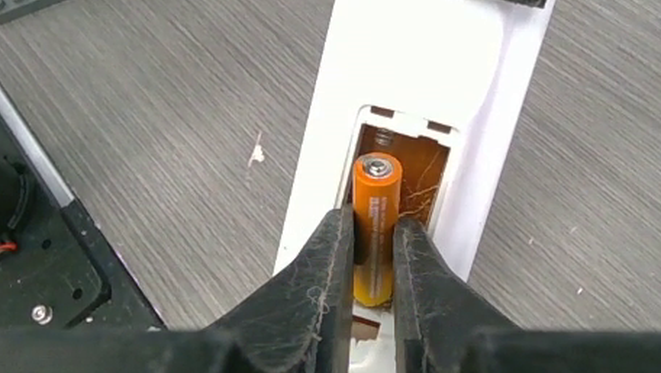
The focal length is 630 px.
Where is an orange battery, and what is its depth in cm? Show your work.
Position in the image: (376, 169)
Endpoints: (377, 153), (377, 305)
Span in pixels = 305 - 153 = 152 px
Real span: about 3.7 cm
Depth = focal length * real span / span in pixels = 630 * 3.7 / 152 = 15.3 cm
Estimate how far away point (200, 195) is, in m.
0.371
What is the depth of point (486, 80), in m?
0.137
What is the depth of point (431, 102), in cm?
13.8
